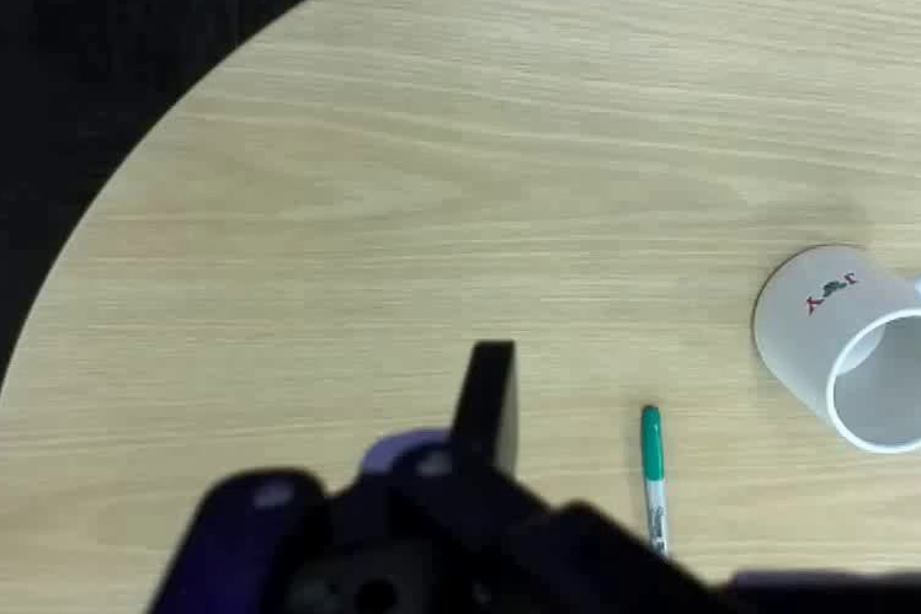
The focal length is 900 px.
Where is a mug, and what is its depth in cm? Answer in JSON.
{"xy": [878, 382], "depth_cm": 56.7}
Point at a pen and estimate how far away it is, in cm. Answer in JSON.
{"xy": [654, 462], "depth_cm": 58.3}
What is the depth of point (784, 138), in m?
0.556
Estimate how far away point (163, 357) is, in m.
0.516
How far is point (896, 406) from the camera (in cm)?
53.8
